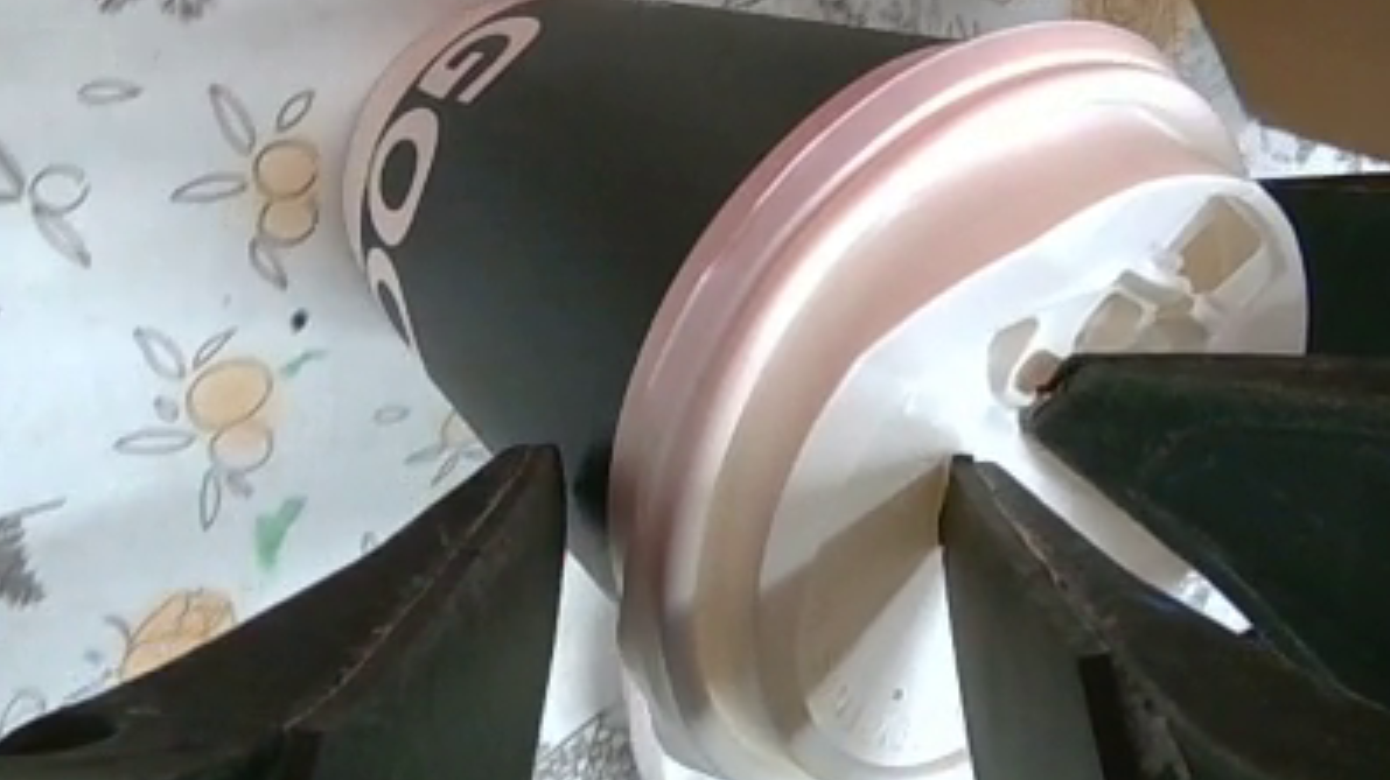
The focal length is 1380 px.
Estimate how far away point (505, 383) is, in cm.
16.7
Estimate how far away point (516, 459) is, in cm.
13.8
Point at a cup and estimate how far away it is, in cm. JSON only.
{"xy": [772, 264], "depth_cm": 12.6}
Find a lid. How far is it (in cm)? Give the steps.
Pixel: (1020, 201)
Edges: (660, 737), (1168, 77)
Size in pixels = √((1168 - 660)² + (737 - 77)²) = 833 px
True size ≈ 8.5 cm
Distance = focal length · true size / size in pixels = 1380 · 8.5 / 833 = 14.1 cm
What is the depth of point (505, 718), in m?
0.114
